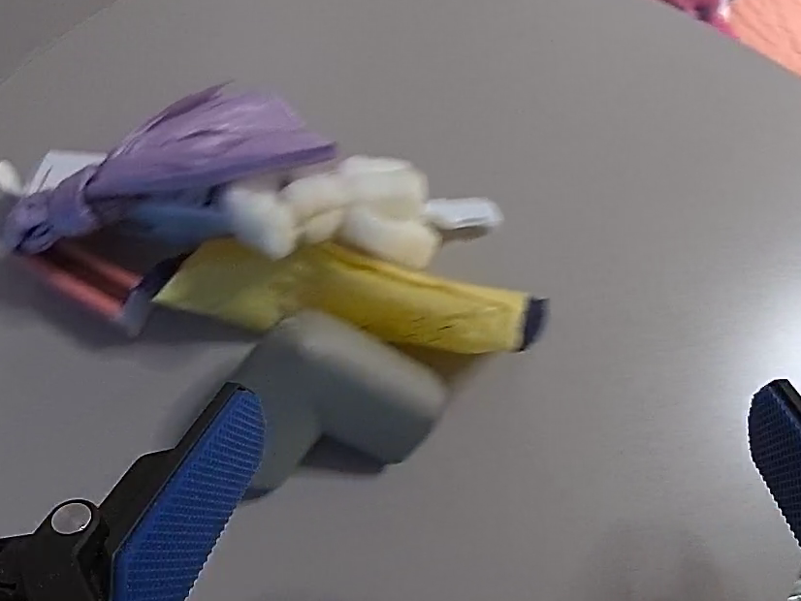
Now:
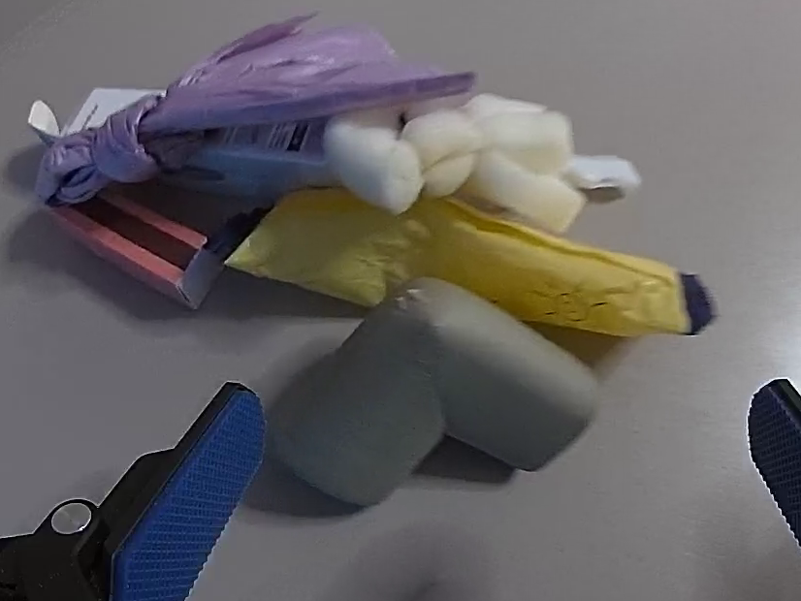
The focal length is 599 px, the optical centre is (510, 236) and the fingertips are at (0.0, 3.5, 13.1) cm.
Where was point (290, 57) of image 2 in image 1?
[204, 126]
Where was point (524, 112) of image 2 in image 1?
[384, 171]
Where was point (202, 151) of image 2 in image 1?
[135, 208]
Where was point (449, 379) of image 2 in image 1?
[316, 389]
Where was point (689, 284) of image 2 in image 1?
[535, 307]
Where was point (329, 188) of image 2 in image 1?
[234, 237]
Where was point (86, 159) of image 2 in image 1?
[44, 217]
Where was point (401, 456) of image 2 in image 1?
[289, 452]
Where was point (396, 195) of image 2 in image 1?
[275, 245]
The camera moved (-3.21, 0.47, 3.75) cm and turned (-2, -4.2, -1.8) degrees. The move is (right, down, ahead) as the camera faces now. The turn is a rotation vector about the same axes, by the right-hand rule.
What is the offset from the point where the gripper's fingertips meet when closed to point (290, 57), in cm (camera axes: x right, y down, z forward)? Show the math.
Same point in image 1: (204, 126)
Lens distortion: noticeable, but triangulation still works here
Corrected for the turn = (204, 126) rotated by (2, 4.2, 1.8) degrees = (259, 100)
Parallax in y = 100 - 57 = 43 px
Pixels from centre = 100 - 236 = -136 px
Depth = (focal length * move down - pixels from centre * move ahead) / parallax = (599 * 0.47 - (-136) * 3.75) / 43 = (281.53 - (-510)) / 43 = 791.53 / 43 = 18.4 cm
Right of the camera ≈ -7.4 cm
Down from the camera ≈ -6.0 cm
From the fingertips = (right, down, depth) - fingertips = (-7.4, -6.0, 18.4) - (0.0, 3.5, 13.1) = (-7.4, -9.5, 5.3) cm
Between the fingers? no
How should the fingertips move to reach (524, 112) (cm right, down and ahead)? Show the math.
Same point in image 1: (384, 171)
Lens distortion: small
Corrected for the turn = (384, 171) rotated by (2, 4.2, 1.8) degrees = (431, 147)
Parallax in x = 431 - 524 = -93 px
Pixels from centre = 431 - 510 = -79 px
Depth = (focal length * move right - pixels from centre * move ahead) / parallax = (599 * (-3.21) - (-79) * 3.75) / (-93) = (-1922.79 - (-296.25)) / (-93) = -1626.54 / (-93) = 17.5 cm
Right of the camera = (x - centre x) * depth / focal length = (524 - 510) * 17.5 / 599 = 0.4 cm
Down from the camera = (y - centre y) * depth / focal length = (112 - 236) * 17.5 / 599 = -3.6 cm
From the fingertips = (right, down, depth) - fingertips = (0.4, -3.6, 17.5) - (0.0, 3.5, 13.1) = (0.4, -7.1, 4.4) cm
Between the fingers? no
